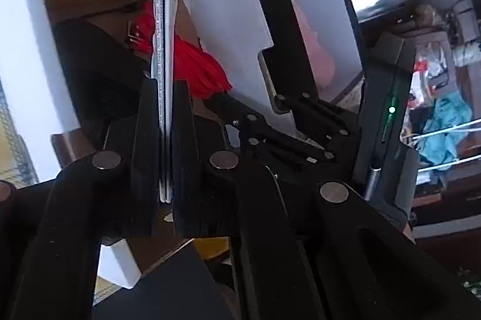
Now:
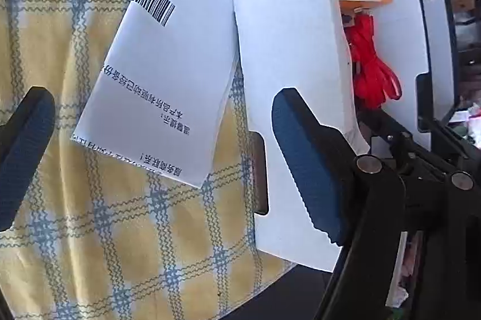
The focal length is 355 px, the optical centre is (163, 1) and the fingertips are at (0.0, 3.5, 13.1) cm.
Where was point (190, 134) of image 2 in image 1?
out of view
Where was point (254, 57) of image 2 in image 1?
[1, 58]
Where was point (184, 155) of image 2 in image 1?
out of view
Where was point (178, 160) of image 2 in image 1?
out of view
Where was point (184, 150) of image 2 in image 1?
out of view
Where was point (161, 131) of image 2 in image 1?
out of view
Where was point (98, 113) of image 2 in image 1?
out of view
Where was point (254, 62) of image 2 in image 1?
[2, 64]
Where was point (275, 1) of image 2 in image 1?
out of view
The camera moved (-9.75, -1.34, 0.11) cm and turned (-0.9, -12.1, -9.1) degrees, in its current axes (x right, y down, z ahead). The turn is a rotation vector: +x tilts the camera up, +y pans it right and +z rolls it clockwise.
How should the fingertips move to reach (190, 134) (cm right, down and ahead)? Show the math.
Same point in image 1: out of view, so can't triangulate
Depth by eye ≈ 15.3 cm
Right of the camera ≈ 1.3 cm
Down from the camera ≈ 6.1 cm
From the fingertips = (right, down, depth) - fingertips = (1.3, 6.1, 15.3) - (0.0, 3.5, 13.1) = (1.3, 2.6, 2.2) cm
If I closed now, would that point be between the fingertips? no
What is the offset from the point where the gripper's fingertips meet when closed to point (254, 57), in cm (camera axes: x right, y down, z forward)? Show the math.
Same point in image 1: (1, 58)
Lens distortion: too large to triangulate
Depth by eye ≈ 17.9 cm
Right of the camera ≈ 4.8 cm
Down from the camera ≈ 2.9 cm
From the fingertips = (right, down, depth) - fingertips = (4.8, 2.9, 17.9) - (0.0, 3.5, 13.1) = (4.8, -0.6, 4.8) cm
If I closed now, would that point be between the fingertips? no
